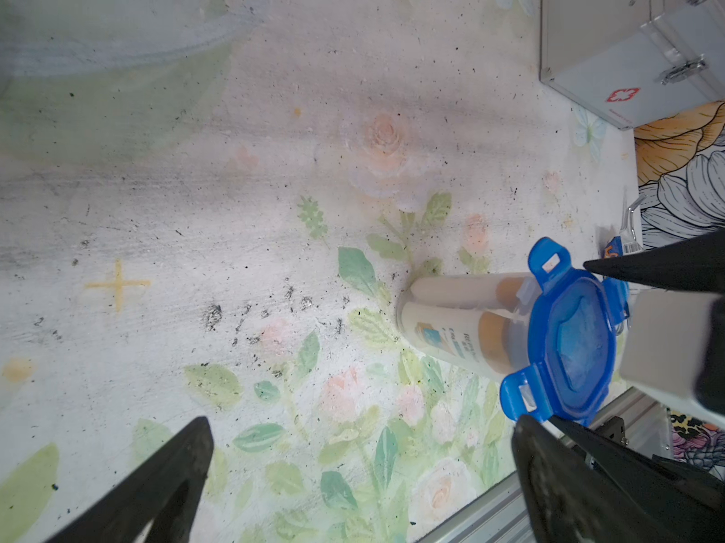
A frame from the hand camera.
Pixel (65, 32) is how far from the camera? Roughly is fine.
Estimated at 7 inches.
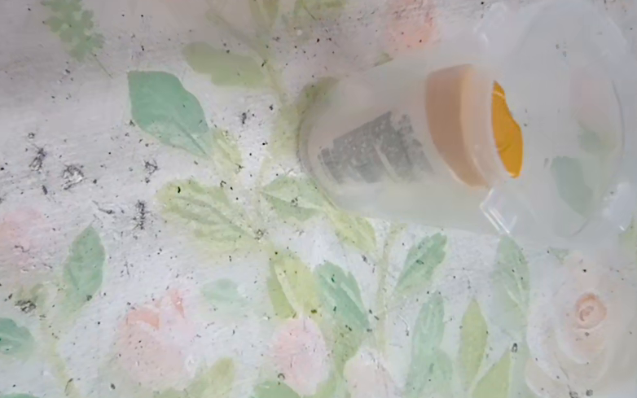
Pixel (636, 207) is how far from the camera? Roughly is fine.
Estimated at 17 inches.
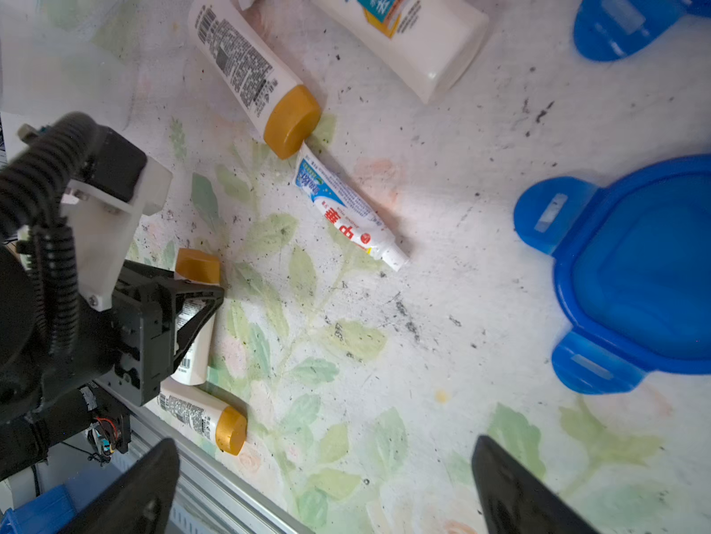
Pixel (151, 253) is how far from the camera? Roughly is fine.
Estimated at 12 inches.
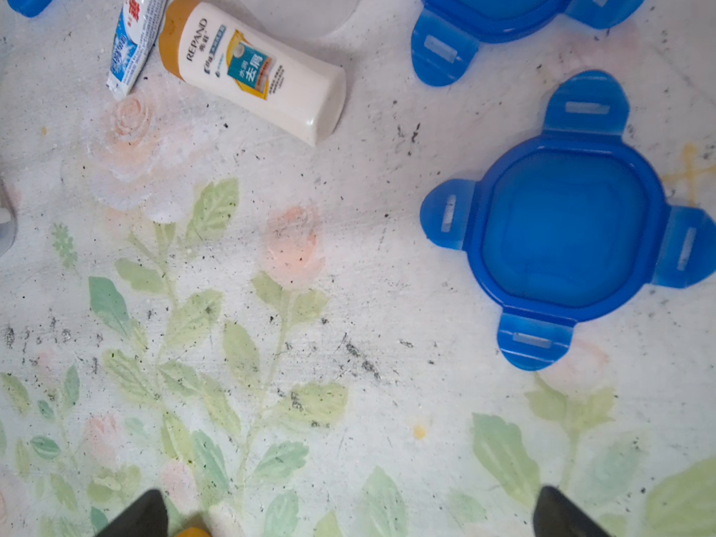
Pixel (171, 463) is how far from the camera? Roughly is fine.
Estimated at 11 inches.
